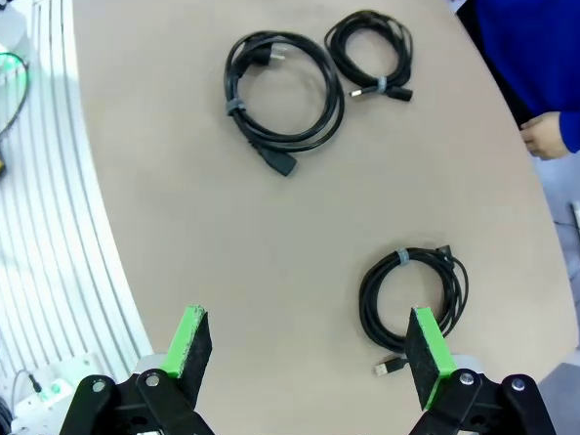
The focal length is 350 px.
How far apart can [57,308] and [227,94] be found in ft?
1.460

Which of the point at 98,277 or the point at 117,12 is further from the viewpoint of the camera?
the point at 98,277

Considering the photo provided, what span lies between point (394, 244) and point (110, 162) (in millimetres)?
361

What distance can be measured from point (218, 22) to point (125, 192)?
0.262m

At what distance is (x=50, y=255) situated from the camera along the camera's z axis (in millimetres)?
499

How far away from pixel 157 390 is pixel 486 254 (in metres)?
0.459

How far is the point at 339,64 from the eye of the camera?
0.431 metres

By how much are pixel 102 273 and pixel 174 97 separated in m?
0.303

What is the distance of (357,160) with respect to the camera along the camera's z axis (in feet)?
1.393

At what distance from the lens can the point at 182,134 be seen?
1.326ft

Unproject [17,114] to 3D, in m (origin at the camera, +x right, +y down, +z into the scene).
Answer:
(-0.538, -0.206, 0.522)

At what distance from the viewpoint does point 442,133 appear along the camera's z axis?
0.446 m

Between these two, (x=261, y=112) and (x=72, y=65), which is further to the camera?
(x=72, y=65)

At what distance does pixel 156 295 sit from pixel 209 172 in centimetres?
15.4

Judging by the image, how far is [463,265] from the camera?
1.271ft

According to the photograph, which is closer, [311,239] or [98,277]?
[311,239]

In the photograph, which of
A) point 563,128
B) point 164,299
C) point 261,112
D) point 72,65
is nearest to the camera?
point 164,299

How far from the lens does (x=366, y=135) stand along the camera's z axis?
1.414ft

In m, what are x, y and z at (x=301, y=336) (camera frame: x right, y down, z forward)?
(0.013, 0.136, 0.386)

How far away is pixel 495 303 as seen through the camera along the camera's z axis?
0.419 meters

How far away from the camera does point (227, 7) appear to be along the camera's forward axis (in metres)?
0.438

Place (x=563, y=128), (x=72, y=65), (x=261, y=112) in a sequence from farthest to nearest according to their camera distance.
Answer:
(x=72, y=65), (x=563, y=128), (x=261, y=112)

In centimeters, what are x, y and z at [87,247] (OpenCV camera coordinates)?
(-33.2, 4.8, 51.0)
